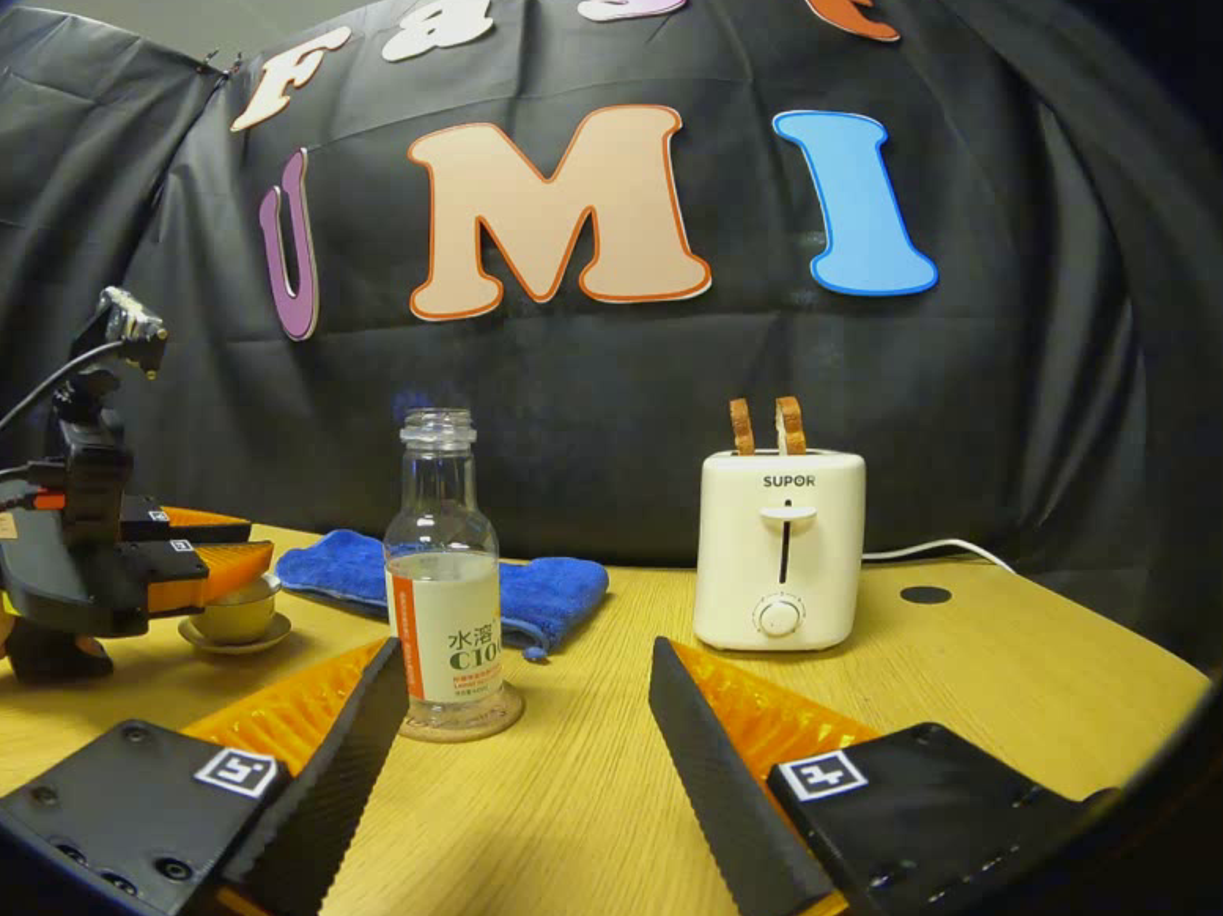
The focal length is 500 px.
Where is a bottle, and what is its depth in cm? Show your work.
Position in the image: (444, 576)
Edges: (385, 579), (500, 568)
Size in pixels = sqrt((500 - 385)**2 + (579 - 568)**2) = 116 px
Physical size ~ 6.4 cm
Distance = focal length * physical size / size in pixels = 500 * 6.4 / 116 = 27.6 cm
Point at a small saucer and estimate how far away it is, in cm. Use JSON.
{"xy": [238, 638], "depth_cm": 31.4}
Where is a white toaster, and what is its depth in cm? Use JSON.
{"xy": [779, 548], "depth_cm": 32.1}
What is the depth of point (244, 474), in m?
0.779
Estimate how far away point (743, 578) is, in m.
0.337
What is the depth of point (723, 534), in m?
0.350
